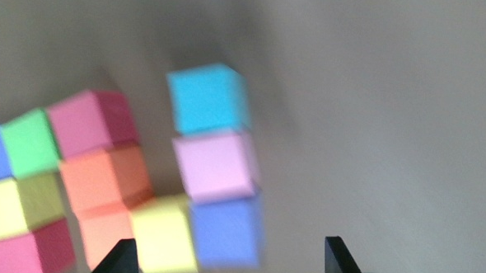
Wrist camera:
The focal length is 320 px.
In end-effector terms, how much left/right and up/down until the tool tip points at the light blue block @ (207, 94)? left 30 millimetres, then up 72 millimetres
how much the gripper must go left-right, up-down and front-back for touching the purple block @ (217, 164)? left 21 millimetres, then up 8 millimetres, then forward 134 millimetres
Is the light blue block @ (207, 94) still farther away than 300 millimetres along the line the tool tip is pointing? no
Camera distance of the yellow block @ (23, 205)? 363 millimetres
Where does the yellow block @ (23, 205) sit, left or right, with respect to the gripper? left
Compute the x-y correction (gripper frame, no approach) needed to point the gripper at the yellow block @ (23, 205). left 252 millimetres, then down 56 millimetres
